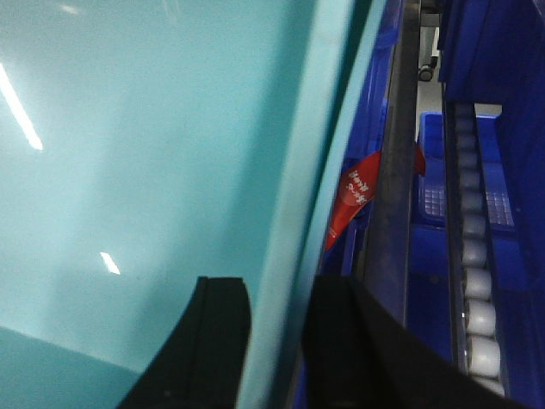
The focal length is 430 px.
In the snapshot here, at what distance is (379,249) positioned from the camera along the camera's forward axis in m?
0.39

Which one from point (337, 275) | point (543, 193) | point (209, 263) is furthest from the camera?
point (543, 193)

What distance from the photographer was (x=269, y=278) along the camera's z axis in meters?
0.11

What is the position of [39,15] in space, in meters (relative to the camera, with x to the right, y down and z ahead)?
(-0.124, -0.101, 0.225)

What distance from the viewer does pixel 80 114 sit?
8.51 inches

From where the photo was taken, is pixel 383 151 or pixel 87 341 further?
pixel 383 151

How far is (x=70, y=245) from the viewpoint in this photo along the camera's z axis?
0.22m

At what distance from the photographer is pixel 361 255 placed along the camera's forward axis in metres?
0.39

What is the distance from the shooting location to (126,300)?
0.21 metres

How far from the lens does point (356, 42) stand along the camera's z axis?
125mm

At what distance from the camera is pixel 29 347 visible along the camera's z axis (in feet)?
0.71

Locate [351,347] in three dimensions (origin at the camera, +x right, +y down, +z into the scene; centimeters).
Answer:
(1.6, 3.0, 9.0)

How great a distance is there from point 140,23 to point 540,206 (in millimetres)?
367

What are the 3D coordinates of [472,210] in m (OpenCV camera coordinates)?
(0.218, 0.006, 0.468)

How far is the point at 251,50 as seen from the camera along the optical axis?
21.8 cm

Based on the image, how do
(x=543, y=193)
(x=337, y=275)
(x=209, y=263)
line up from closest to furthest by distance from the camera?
(x=337, y=275) → (x=209, y=263) → (x=543, y=193)

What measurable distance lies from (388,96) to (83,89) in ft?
1.42

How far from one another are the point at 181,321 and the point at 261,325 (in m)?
0.02

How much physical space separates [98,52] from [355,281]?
18.5cm

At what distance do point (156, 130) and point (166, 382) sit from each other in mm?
161

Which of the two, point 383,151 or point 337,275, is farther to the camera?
point 383,151

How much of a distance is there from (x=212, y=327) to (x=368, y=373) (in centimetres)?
3.2

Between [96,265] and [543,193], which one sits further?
[543,193]
